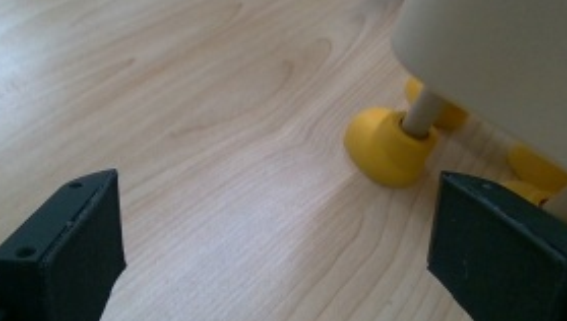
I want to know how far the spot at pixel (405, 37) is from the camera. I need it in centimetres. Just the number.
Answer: 16.8
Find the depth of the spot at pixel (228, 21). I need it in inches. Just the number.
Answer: 11.5
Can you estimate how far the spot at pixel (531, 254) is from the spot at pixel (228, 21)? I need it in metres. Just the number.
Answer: 0.255
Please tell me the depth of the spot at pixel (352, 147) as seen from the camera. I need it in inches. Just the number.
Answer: 9.2
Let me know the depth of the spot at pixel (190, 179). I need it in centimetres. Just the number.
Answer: 20.3
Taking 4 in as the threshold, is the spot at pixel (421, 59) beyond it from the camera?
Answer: Yes.
